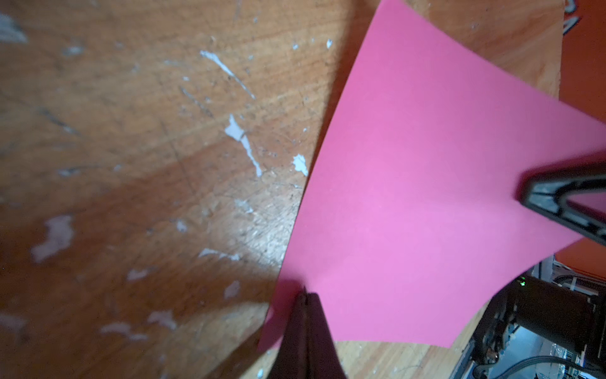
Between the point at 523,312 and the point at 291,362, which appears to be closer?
the point at 291,362

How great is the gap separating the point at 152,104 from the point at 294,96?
0.157 feet

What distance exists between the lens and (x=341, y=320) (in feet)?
0.370

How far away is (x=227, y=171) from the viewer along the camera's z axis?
0.074m

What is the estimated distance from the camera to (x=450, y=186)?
0.110m

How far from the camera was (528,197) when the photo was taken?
0.356 ft

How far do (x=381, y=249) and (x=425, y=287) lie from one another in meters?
0.054

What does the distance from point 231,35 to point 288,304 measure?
0.329ft

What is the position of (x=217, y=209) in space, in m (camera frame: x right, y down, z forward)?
(-0.030, 0.008, 0.074)

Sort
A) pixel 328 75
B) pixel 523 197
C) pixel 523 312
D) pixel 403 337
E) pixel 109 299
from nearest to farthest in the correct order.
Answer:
pixel 109 299 < pixel 328 75 < pixel 523 197 < pixel 403 337 < pixel 523 312

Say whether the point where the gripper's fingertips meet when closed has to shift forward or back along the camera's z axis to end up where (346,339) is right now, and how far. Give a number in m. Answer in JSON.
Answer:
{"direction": "forward", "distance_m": 0.022}

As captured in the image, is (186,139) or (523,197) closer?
(186,139)

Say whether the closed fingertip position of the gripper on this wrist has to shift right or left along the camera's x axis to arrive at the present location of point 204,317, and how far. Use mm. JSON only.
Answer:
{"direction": "left", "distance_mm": 36}

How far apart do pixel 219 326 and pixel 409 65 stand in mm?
127

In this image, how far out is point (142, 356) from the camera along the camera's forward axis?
66mm

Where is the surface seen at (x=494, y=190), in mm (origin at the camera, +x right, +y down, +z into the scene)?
(103, 3, 115)

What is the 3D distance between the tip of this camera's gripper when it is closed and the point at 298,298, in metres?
0.010

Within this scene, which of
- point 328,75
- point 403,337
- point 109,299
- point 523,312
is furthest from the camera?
point 523,312

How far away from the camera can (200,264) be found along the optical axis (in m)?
0.072

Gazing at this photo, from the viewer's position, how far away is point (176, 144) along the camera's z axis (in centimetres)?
6.5

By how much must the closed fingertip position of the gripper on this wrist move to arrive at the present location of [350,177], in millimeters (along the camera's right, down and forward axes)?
(21, -53, 4)

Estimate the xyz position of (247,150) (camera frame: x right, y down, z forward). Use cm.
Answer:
(-2.1, -1.2, 7.7)

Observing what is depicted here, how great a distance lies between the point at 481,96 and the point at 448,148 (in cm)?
2.6

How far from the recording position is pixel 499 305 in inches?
10.48

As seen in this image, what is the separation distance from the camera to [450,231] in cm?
12.0

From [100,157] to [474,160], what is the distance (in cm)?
15.0

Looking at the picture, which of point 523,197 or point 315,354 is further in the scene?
point 523,197
